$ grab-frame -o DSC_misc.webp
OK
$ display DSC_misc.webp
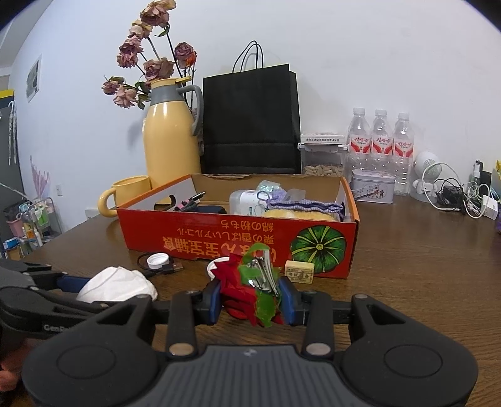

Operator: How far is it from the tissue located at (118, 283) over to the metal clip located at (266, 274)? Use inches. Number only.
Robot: 6.4
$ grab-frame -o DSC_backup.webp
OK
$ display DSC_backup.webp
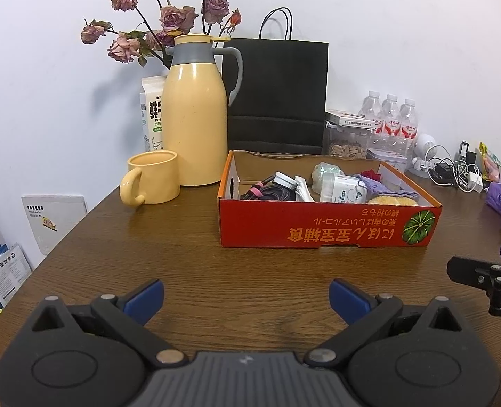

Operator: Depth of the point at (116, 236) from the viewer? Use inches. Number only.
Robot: 14.0
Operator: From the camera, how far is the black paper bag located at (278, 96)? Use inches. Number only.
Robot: 23.1
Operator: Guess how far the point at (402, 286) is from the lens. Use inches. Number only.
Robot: 10.6
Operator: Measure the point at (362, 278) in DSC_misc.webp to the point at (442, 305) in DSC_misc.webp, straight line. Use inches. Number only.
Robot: 4.1
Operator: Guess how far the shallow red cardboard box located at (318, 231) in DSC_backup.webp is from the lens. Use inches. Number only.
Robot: 12.8
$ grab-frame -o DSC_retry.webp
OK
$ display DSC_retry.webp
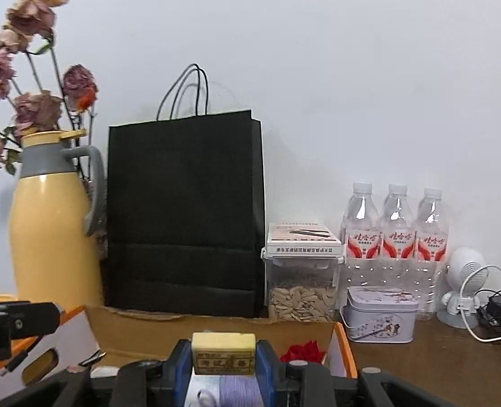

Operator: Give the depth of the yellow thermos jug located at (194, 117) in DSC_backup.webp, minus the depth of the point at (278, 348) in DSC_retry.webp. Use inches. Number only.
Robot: 4.4
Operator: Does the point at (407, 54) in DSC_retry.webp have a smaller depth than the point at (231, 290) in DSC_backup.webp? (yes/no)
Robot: no
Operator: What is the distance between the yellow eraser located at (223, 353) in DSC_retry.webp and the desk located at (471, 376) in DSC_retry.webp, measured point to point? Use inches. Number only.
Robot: 15.4
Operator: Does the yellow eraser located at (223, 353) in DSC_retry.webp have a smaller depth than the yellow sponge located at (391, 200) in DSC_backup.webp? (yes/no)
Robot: yes
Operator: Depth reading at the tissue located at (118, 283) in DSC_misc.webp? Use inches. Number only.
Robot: 7.9
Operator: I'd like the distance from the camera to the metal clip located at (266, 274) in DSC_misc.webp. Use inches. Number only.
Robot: 5.2
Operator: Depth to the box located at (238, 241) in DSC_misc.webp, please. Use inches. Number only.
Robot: 10.4
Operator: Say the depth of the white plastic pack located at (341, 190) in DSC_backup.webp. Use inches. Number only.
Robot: 15.5
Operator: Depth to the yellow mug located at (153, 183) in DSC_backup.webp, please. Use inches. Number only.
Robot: 17.0
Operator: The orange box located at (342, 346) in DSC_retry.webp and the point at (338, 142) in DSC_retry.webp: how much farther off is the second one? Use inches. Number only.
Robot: 10.3
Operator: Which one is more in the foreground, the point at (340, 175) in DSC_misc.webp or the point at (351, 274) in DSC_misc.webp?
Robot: point at (351, 274) in DSC_misc.webp
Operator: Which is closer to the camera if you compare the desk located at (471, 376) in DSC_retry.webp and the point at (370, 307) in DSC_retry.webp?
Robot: desk located at (471, 376) in DSC_retry.webp
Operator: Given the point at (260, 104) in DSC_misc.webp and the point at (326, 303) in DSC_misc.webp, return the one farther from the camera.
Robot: point at (260, 104) in DSC_misc.webp
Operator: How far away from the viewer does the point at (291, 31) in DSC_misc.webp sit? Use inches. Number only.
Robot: 19.3
